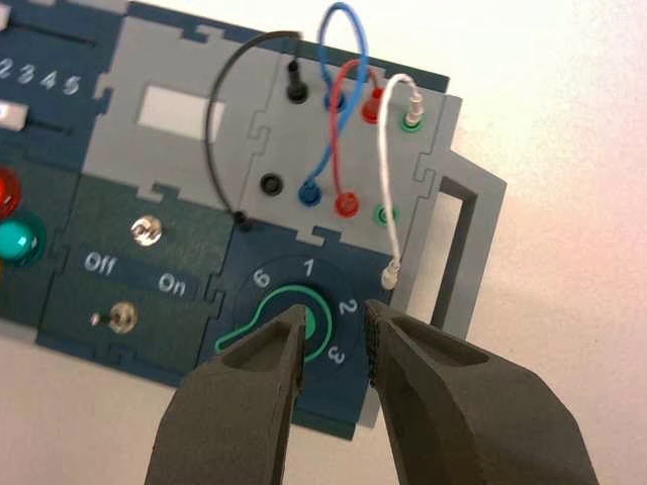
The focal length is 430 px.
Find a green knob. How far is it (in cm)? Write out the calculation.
Location: (14, 237)
Edges: (4, 221), (23, 259)
Size in the image = √((23 - 4)² + (259 - 221)²) = 42 px
Physical size ≈ 2.5 cm
Depth = focal length · physical size / size in the image = 430 · 2.5 / 42 = 25.6 cm
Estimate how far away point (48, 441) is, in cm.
34.2
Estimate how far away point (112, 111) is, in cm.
25.9
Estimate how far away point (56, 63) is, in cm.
26.1
